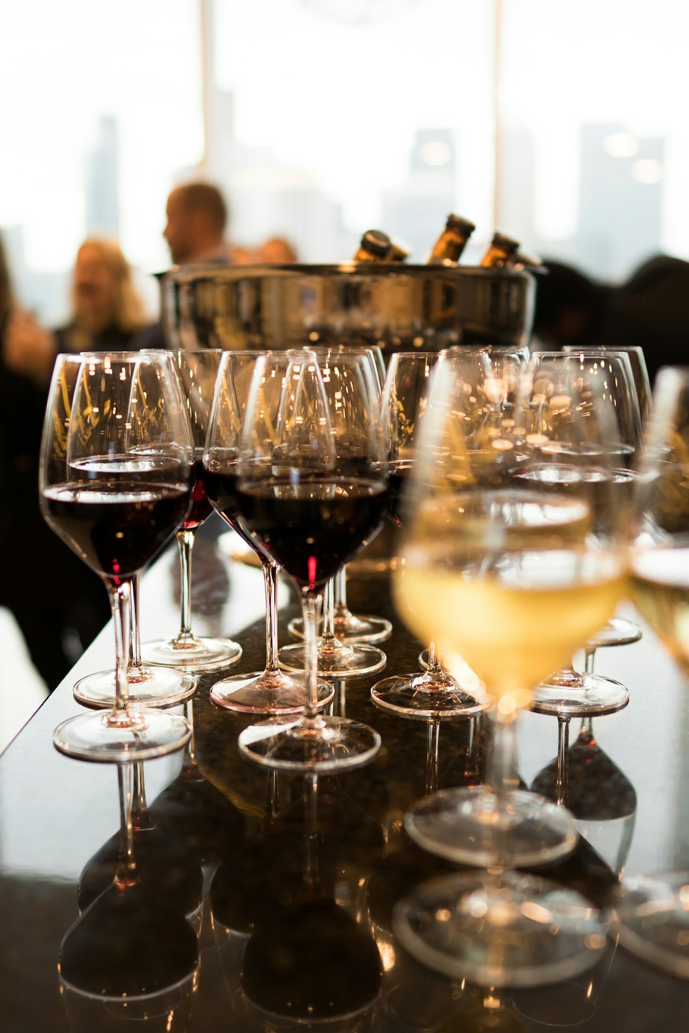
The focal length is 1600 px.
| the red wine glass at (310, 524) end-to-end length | 7.6 inches |
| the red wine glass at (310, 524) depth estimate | 29.1 inches |
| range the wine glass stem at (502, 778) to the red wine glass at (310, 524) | 6.9 inches |
